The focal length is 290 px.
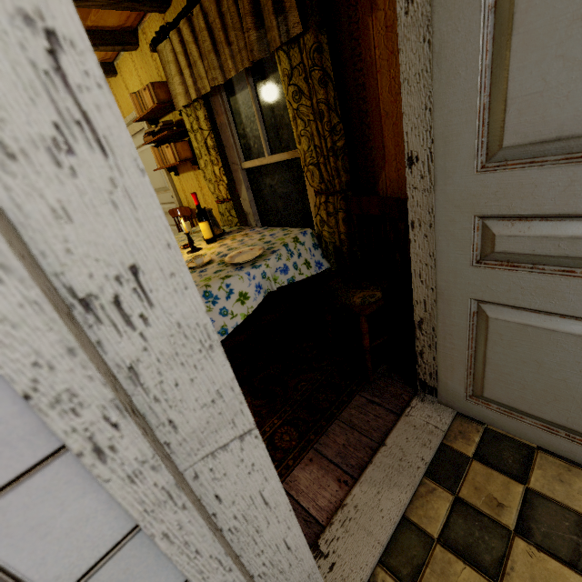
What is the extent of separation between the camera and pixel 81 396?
0.30m

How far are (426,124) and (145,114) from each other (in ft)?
10.5

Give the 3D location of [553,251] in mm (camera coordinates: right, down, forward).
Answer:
(884, -133, 980)

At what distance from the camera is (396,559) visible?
1155 millimetres

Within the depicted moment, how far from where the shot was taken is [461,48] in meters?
0.90

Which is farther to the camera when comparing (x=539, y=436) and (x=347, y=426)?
(x=347, y=426)

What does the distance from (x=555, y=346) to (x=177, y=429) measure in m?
1.36

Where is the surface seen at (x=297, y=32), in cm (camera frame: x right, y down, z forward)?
(4, -146, 164)

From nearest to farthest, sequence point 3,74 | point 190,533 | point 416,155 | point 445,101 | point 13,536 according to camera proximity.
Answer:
point 3,74 → point 13,536 → point 190,533 → point 445,101 → point 416,155

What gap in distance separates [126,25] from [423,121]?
136 inches

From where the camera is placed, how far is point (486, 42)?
87 centimetres

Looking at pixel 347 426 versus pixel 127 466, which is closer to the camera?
pixel 127 466

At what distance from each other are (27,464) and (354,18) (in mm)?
2233

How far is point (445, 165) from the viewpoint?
1082mm

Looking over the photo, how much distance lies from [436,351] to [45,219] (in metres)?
1.63

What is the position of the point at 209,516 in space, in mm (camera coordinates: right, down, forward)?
(-141, 389, 503)

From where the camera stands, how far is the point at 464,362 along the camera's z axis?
56.2 inches

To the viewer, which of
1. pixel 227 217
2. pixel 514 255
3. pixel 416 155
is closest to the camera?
pixel 514 255

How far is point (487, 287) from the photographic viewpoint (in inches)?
46.6

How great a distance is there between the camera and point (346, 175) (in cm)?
198

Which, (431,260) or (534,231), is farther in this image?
(431,260)

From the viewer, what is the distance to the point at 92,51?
0.30m

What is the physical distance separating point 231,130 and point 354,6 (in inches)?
58.8
